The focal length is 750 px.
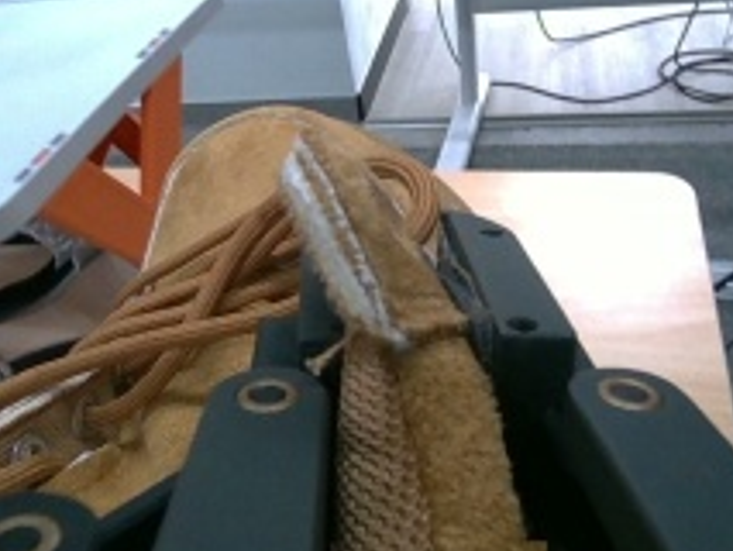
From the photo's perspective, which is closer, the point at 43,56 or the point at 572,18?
the point at 43,56

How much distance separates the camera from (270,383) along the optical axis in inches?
2.97

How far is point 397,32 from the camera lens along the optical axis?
7.427 ft

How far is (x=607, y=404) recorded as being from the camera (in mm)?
72

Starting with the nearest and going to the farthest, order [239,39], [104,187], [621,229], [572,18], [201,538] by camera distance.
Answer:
[201,538] < [104,187] < [621,229] < [239,39] < [572,18]

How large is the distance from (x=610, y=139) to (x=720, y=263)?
1.532 feet

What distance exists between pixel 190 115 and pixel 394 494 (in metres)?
2.024

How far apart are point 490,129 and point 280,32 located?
1.848 feet

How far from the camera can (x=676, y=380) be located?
0.382 m

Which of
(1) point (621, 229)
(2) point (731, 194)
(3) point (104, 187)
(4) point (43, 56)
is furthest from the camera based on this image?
(2) point (731, 194)

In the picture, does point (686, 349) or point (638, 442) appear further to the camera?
point (686, 349)

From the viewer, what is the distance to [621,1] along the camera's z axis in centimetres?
165.1

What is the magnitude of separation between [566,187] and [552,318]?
1.501 ft

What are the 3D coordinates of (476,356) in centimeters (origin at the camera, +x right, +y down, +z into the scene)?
(1.2, 0.9, 8.2)

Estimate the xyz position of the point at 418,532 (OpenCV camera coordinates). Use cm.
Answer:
(0.4, 2.2, 6.7)

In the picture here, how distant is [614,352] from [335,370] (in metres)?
0.346

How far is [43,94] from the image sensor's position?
0.343 meters

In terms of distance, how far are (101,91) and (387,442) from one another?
308 mm

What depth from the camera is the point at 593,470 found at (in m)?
0.068

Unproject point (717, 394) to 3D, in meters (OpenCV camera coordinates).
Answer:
(0.170, 0.057, 0.372)

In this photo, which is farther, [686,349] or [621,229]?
[621,229]

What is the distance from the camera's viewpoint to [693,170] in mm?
1574

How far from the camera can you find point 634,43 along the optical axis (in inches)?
80.63
